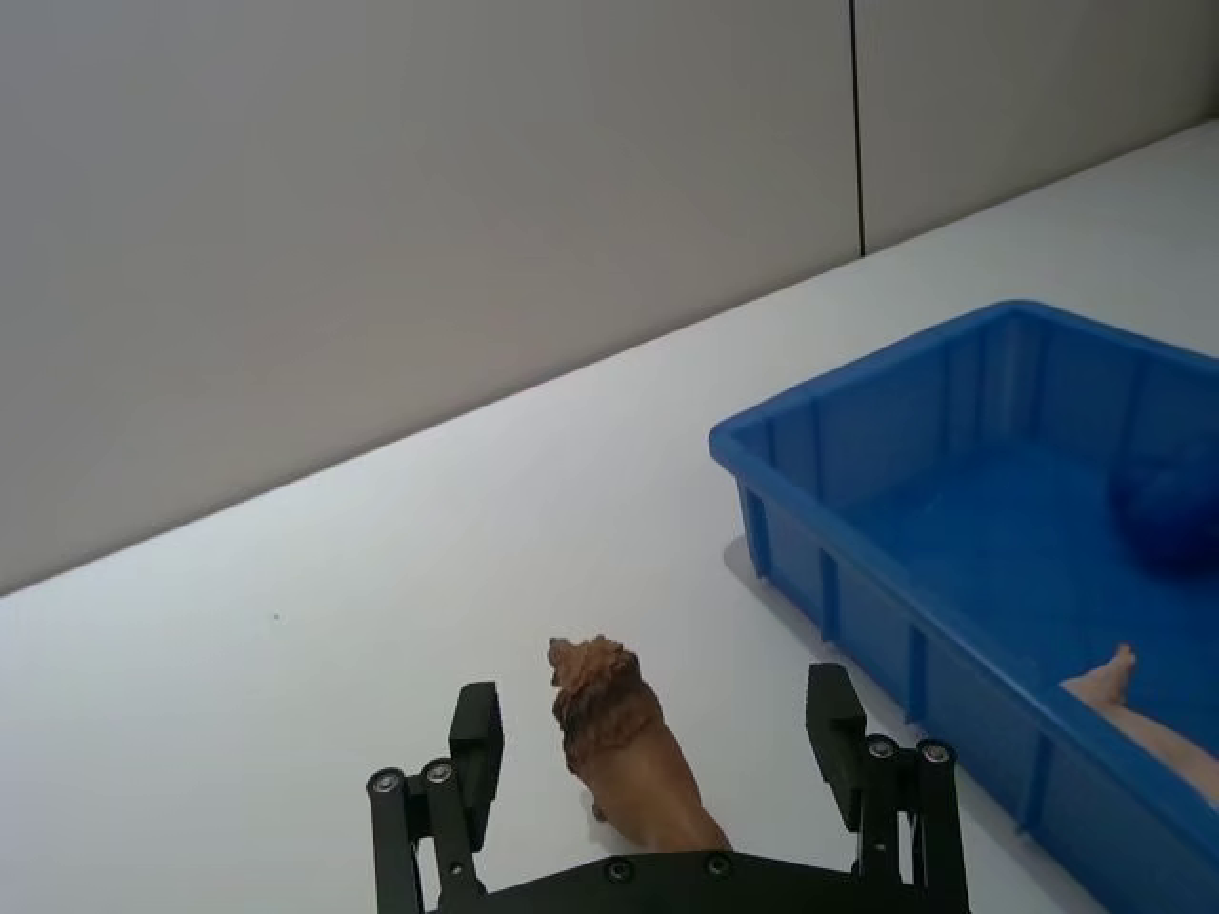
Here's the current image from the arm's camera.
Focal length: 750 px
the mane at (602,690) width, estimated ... 3cm
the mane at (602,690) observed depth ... 21cm
